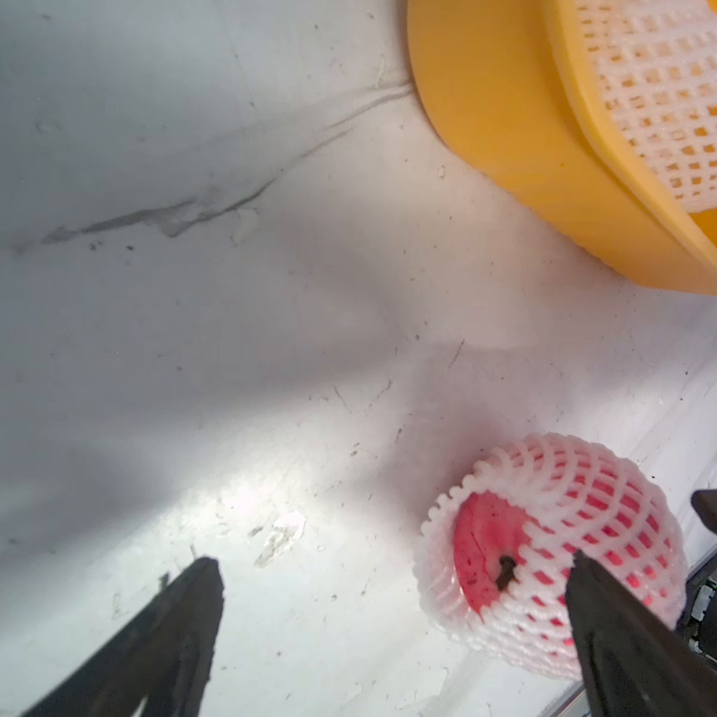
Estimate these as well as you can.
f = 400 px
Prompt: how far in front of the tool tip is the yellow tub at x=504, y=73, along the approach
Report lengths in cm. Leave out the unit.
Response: 5.8

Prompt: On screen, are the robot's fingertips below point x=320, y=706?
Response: no

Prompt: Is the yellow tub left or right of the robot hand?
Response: right

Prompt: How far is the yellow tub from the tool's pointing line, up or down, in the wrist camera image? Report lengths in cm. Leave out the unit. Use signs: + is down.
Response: -10.1

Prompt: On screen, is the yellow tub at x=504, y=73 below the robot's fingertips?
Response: no

